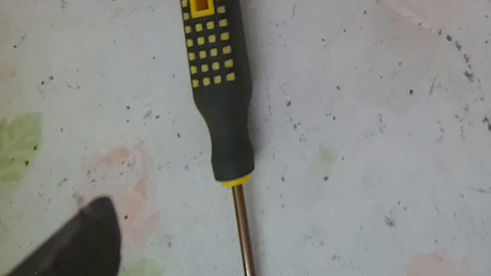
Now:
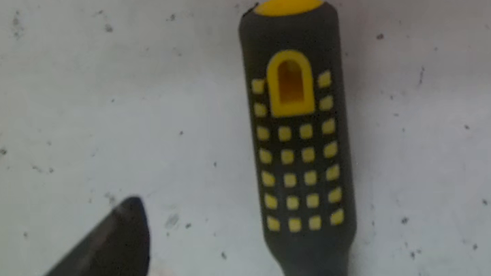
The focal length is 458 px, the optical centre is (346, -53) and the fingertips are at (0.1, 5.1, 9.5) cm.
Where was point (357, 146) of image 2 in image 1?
[256, 54]
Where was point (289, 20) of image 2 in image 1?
out of view
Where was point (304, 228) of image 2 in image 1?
[211, 83]
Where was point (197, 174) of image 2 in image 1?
[162, 83]
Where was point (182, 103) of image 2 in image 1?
[154, 39]
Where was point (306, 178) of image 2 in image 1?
[211, 53]
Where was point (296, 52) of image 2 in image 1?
out of view
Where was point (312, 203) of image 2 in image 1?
[215, 67]
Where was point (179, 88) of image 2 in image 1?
[152, 30]
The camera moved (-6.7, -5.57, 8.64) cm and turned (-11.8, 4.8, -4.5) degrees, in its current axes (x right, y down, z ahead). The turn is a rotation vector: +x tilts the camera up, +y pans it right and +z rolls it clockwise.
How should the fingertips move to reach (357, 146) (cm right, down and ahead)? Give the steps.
Same point in image 1: (256, 54)
Lens distortion: small
With the camera's turn undone = (256, 54) rotated by (11.8, -4.8, 4.5) degrees = (214, -50)
Shift in y = -50 - 146 = -196 px
Pixels from centre = -50 - (-53) = 3 px
Depth = (focal length * move down - pixels from centre * move ahead) / shift = (458 * (-5.57) - 3 * 8.64) / (-196) = (-2551.06 - 25.92) / (-196) = -2576.98 / (-196) = 13.1 cm
Right of the camera ~ 0.3 cm
Down from the camera ~ 5.3 cm
Offset = (right, down, depth) - fingertips = (0.3, 5.3, 13.1) - (0.1, 5.1, 9.5) = (0.2, 0.2, 3.6) cm
Between the fingers? no
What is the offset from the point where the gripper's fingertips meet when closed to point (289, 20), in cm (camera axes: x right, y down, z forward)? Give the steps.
Same point in image 1: out of view, so can't triangulate
Estimated depth ~ 11.5 cm
Right of the camera = (x - centre x) * depth / focal length = (289 - 346) * 11.5 / 458 = -1.4 cm
Down from the camera = (y - centre y) * depth / focal length = (20 - (-53)) * 11.5 / 458 = 1.8 cm
Offset = (right, down, depth) - fingertips = (-1.4, 1.8, 11.5) - (0.1, 5.1, 9.5) = (-1.5, -3.3, 2.0) cm
Between the fingers? no
